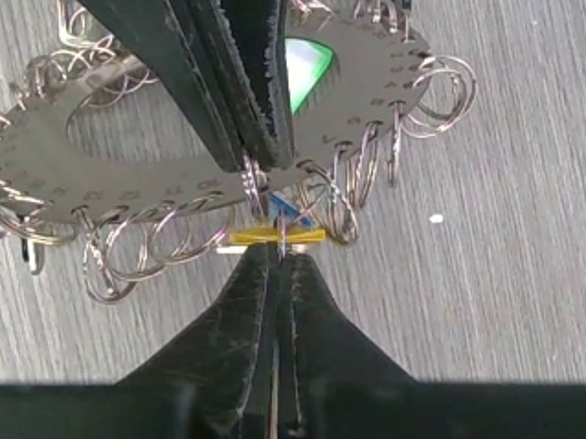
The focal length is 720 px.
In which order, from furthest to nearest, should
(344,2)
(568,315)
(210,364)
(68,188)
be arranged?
(568,315) → (344,2) → (68,188) → (210,364)

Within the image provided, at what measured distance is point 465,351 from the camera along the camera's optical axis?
0.306 m

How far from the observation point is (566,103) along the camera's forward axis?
1.017 feet

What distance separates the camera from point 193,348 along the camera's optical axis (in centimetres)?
9.2

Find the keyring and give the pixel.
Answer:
[22, 158]

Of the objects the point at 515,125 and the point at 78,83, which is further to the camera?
the point at 515,125

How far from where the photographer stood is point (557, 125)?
1.016 feet

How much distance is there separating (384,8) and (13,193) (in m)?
0.176

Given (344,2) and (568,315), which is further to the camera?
(568,315)

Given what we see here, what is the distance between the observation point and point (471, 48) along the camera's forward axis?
300 mm

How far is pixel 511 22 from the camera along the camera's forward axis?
0.995ft

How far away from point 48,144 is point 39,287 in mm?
79

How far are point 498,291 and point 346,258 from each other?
69 millimetres

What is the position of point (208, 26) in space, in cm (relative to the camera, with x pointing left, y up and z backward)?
(1.3, 3.1, -11.3)

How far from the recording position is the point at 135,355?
280mm

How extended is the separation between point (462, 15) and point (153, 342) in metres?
0.184

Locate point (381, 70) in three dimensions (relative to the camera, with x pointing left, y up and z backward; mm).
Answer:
(-25, 42, -199)

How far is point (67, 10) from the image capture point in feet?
0.880
